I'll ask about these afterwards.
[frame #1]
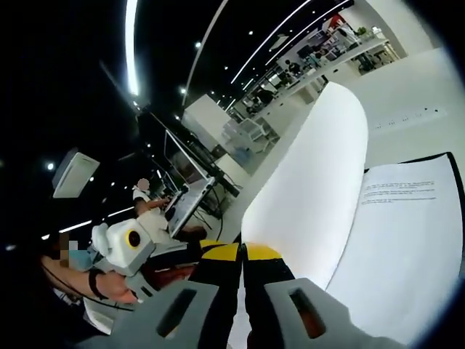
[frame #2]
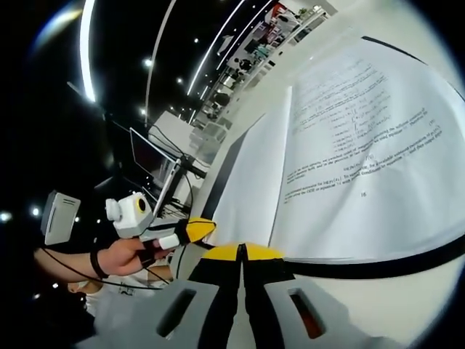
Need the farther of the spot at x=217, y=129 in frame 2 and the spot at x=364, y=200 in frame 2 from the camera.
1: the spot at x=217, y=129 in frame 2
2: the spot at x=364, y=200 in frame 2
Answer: 1: the spot at x=217, y=129 in frame 2
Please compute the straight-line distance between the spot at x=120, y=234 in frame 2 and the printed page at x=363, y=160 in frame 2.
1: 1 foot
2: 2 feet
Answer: 1: 1 foot
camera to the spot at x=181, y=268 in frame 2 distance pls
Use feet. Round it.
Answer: 1 foot
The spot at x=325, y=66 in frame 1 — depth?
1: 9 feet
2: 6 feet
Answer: 2: 6 feet
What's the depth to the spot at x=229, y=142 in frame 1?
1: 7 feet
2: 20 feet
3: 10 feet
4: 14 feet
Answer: 4: 14 feet
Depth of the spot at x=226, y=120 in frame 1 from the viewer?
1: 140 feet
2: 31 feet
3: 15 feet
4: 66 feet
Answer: 3: 15 feet
